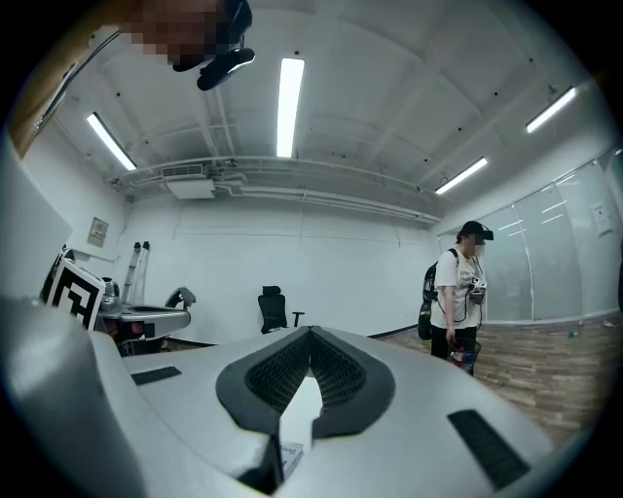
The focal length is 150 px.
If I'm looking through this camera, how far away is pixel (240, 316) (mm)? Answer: 2199 millimeters
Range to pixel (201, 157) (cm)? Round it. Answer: 211 centimeters
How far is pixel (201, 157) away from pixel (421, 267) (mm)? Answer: 5534 millimeters
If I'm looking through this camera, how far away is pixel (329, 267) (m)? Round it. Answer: 2.73 meters
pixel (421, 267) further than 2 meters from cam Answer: yep
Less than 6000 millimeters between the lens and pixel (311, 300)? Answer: yep
